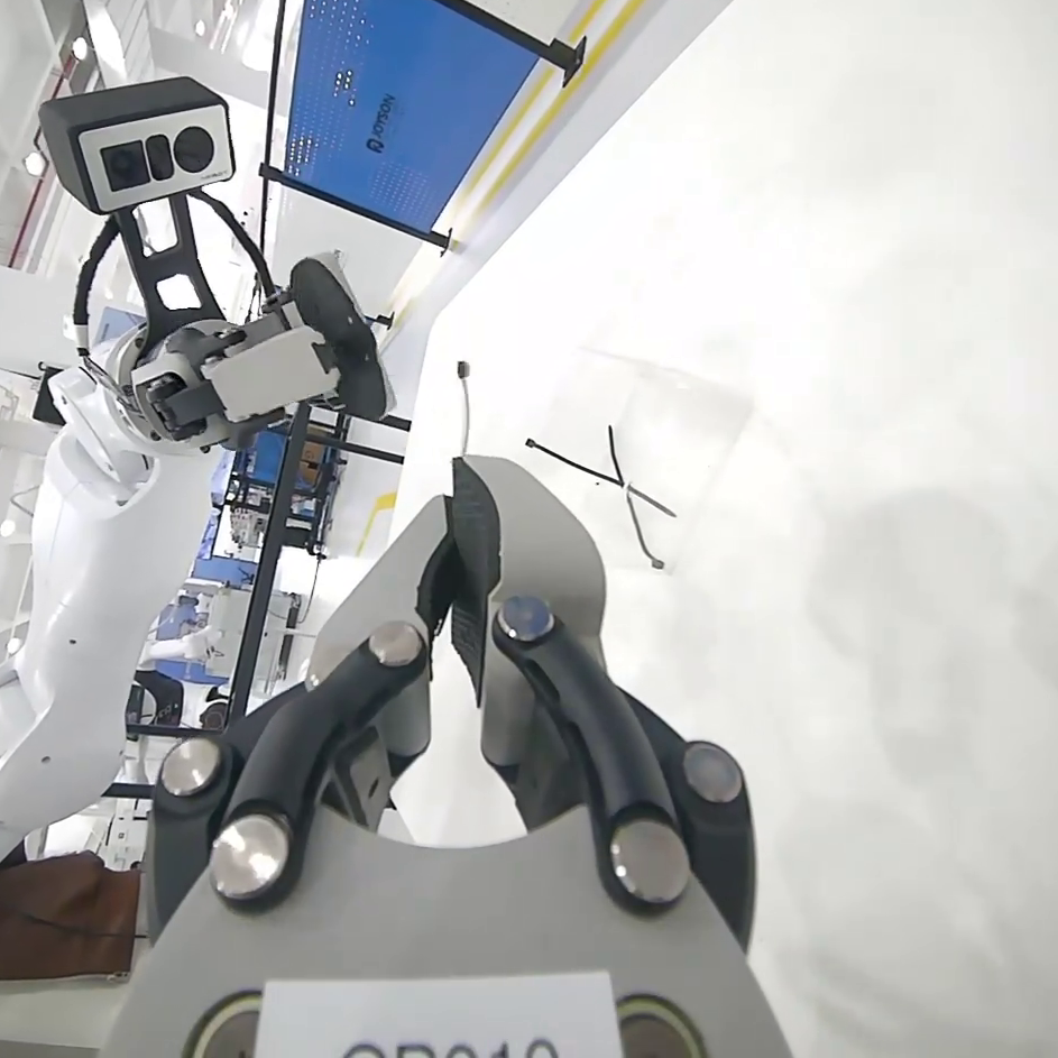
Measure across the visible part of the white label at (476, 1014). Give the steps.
Physical size ≈ 3.3 cm
Opposite edges: (261, 1014), (615, 1014)
Apparent size = 615 - 261 = 354 px
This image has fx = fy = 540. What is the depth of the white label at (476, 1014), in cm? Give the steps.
Distance = focal length · physical size / apparent size = 540 · 3.3 / 354 = 5.0 cm
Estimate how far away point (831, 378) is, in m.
0.198
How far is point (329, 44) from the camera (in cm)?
220.6
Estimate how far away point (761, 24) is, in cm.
26.5
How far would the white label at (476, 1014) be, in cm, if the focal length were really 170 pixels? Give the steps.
Distance = focal length · physical size / apparent size = 170 · 3.3 / 354 = 1.6 cm
